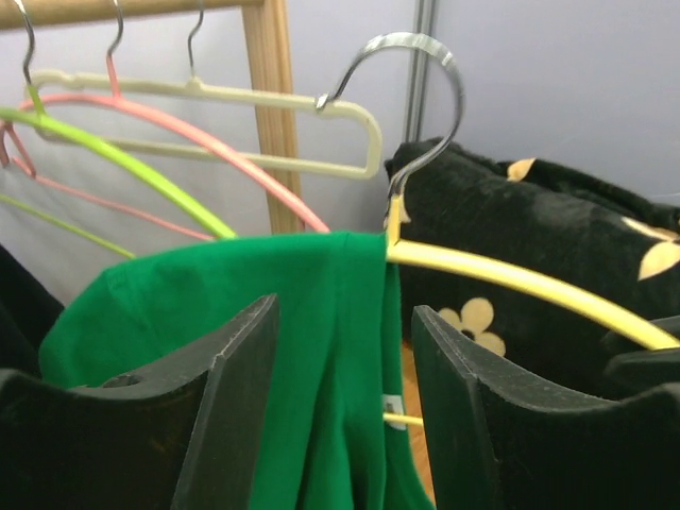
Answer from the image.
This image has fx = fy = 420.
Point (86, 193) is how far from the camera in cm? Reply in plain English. The depth is 51.5 cm.
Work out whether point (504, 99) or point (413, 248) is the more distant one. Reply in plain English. point (504, 99)
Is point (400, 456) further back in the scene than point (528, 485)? yes
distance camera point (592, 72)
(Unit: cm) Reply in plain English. The depth is 59.4 cm.
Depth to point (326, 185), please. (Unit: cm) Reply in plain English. That's 78.9 cm.
